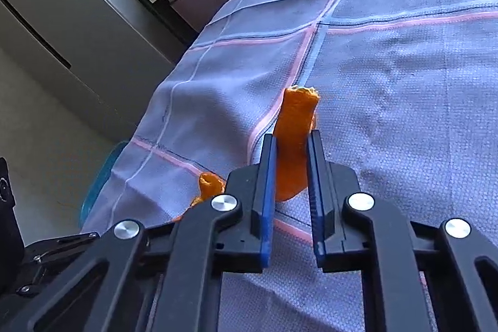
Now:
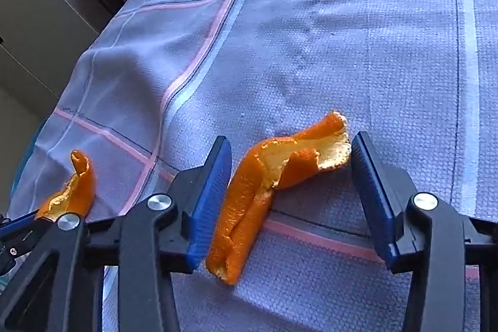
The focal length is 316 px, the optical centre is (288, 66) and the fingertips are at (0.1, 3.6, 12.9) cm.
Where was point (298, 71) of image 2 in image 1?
[382, 112]
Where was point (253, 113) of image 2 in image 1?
[339, 152]
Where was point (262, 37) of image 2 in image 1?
[344, 77]
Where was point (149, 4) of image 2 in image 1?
[225, 39]
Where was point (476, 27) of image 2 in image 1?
out of view
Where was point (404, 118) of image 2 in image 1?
[480, 158]
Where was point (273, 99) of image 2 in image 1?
[358, 139]
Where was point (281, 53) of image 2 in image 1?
[364, 93]
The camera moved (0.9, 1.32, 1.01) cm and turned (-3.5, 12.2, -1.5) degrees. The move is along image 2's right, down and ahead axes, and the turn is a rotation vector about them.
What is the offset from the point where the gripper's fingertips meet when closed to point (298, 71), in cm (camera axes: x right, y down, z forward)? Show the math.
Same point in image 1: (382, 112)
Lens distortion: too large to triangulate
Estimated depth ≈ 16.6 cm
Right of the camera = (x - centre x) × depth / focal length = (298 - 288) × 16.6 / 316 = 0.5 cm
Down from the camera = (y - centre y) × depth / focal length = (71 - 66) × 16.6 / 316 = 0.3 cm
Offset = (right, down, depth) - fingertips = (0.5, 0.3, 16.6) - (0.1, 3.6, 12.9) = (0.4, -3.3, 3.7) cm
Between the fingers? no
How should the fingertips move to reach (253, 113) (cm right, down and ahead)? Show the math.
Same point in image 1: (339, 152)
Lens distortion: too large to triangulate
Estimated depth ≈ 16.1 cm
Right of the camera = (x - centre x) × depth / focal length = (253 - 288) × 16.1 / 316 = -1.8 cm
Down from the camera = (y - centre y) × depth / focal length = (113 - 66) × 16.1 / 316 = 2.4 cm
Offset = (right, down, depth) - fingertips = (-1.8, 2.4, 16.1) - (0.1, 3.6, 12.9) = (-1.9, -1.2, 3.2) cm
Between the fingers? no
